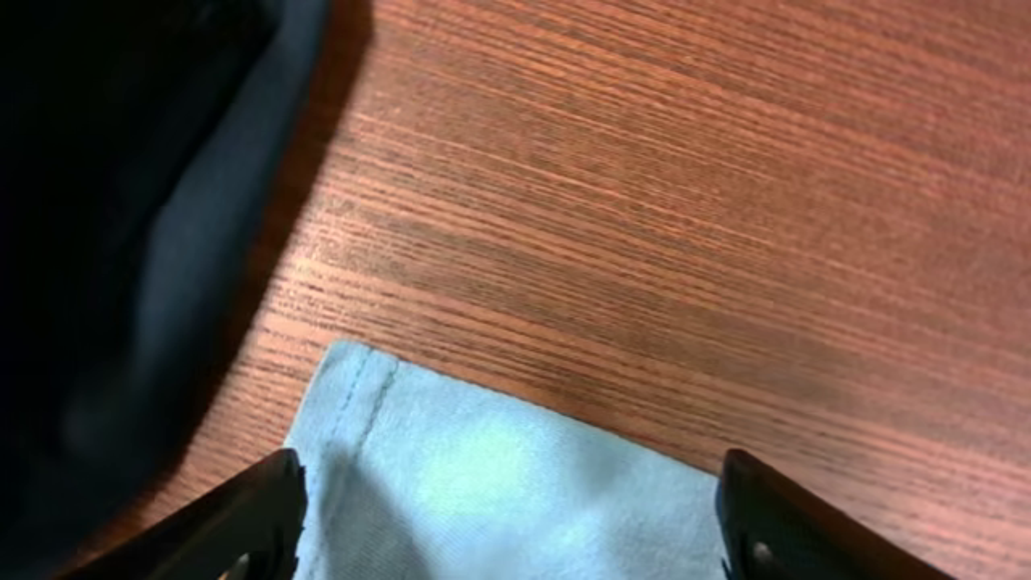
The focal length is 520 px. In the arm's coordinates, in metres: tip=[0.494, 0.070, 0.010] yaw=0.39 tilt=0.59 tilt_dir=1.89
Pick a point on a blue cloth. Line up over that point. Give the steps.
Blue cloth: pixel (471, 485)
Spot straight below the gripper: (507, 455)
Offset right in the picture ≈ -0.008 m
Offset up in the picture ≈ -0.006 m
Picture right, in the arm's axes = (cos(yaw), sin(yaw)) = (cos(0.39), sin(0.39)) = (0.925, 0.380)
Picture up, in the arm's axes = (-sin(yaw), cos(yaw)) = (-0.380, 0.925)
Move = offset right × picture right + offset up × picture up = -0.008 × (0.925, 0.380) + (-0.006) × (-0.380, 0.925) = (-0.005, -0.009) m
Goal = tip + move = (0.494, 0.070) + (-0.005, -0.009) = (0.489, 0.061) m
Distance to move = √((-0.005)² + (-0.009)²) = 0.010 m
Lined up before the move (within 0.02 m)? 0.010 < 0.02, so yes
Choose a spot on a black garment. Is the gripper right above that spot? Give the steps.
Black garment: pixel (152, 89)
Spot straight below the gripper: (507, 455)
Offset right in the picture ≈ -0.068 m
Offset up in the picture ≈ 0.070 m
Picture right, in the arm's axes = (cos(yaw), sin(yaw)) = (cos(0.39), sin(0.39)) = (0.925, 0.380)
Picture up, in the arm's axes = (-sin(yaw), cos(yaw)) = (-0.380, 0.925)
Move = offset right × picture right + offset up × picture up = -0.068 × (0.925, 0.380) + 0.070 × (-0.380, 0.925) = (-0.090, 0.039) m
Goal = tip + move = (0.494, 0.070) + (-0.090, 0.039) = (0.404, 0.109) m
Distance to move = √((-0.090)² + 0.039²) = 0.098 m
Lined up (within 0.02 m)? 0.098 ≥ 0.02, so no
